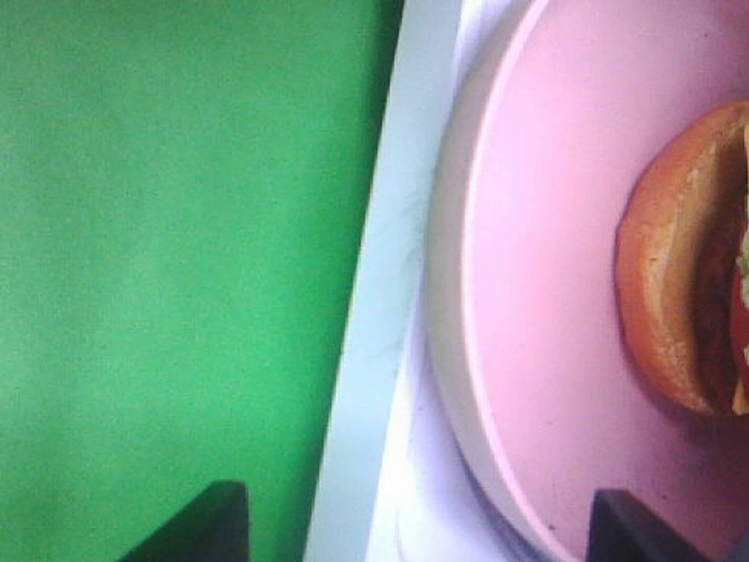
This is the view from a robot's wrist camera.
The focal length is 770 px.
### If the robot turns its camera a little to the left, does the pink plate at pixel column 584, row 85 move toward the middle of the view?
1) yes 2) no
2) no

### Was the camera aimed too far left to have the pink plate at pixel column 584, row 85 centred?
1) yes 2) no
1) yes

